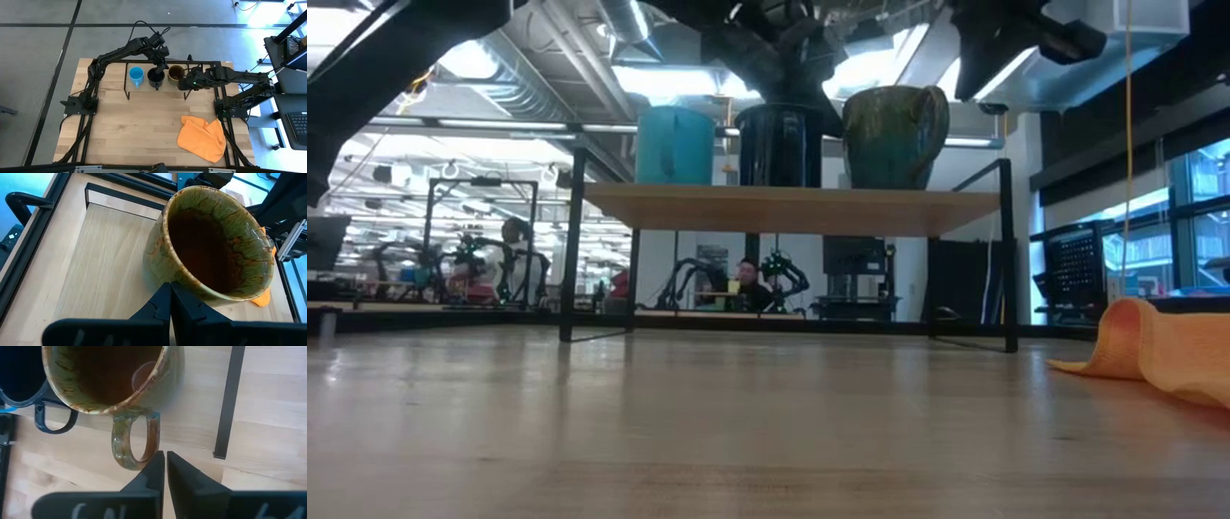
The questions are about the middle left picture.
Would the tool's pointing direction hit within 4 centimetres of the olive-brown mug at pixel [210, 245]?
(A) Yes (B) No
B
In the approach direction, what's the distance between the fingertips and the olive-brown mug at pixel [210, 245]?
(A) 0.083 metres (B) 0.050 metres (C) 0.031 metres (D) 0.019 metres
A
